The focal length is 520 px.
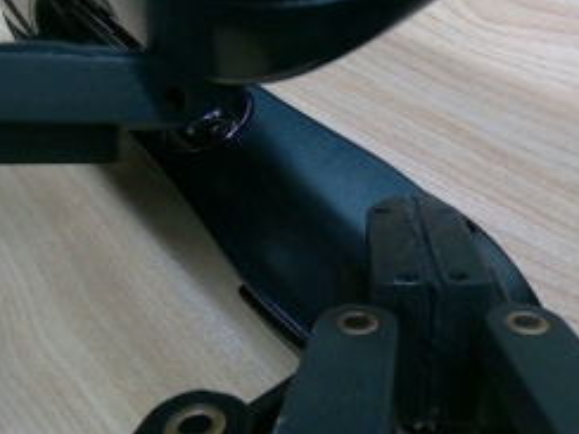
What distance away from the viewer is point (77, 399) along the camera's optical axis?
135mm

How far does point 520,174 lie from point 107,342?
0.390 feet

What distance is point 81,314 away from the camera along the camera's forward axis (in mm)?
149

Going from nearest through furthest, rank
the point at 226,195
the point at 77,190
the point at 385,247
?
the point at 385,247 < the point at 226,195 < the point at 77,190

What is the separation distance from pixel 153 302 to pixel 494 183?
9.8 cm

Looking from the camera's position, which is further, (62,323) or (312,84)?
(312,84)

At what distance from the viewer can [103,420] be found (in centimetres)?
12.9

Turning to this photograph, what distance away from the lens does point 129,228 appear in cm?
16.3

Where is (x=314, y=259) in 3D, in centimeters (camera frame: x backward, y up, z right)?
(-11.8, -1.0, 0.6)

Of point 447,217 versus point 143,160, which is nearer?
point 447,217

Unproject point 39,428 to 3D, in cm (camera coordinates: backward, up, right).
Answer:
(-13.3, -5.0, -5.9)

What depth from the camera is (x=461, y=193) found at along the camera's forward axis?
0.14m

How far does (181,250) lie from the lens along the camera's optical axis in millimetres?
153

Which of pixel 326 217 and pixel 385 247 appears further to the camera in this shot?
pixel 326 217

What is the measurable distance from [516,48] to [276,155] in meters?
0.09

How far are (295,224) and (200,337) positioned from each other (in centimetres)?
3.8

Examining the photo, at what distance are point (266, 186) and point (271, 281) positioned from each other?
0.03 meters

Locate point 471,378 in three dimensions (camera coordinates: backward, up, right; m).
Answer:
(-0.064, -0.021, 0.023)

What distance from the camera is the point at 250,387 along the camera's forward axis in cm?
12.2

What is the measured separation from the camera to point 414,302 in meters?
0.06

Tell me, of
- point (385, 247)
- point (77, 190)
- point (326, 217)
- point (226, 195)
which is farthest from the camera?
point (77, 190)

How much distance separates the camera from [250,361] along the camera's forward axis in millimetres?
127

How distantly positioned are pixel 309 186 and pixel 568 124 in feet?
0.26
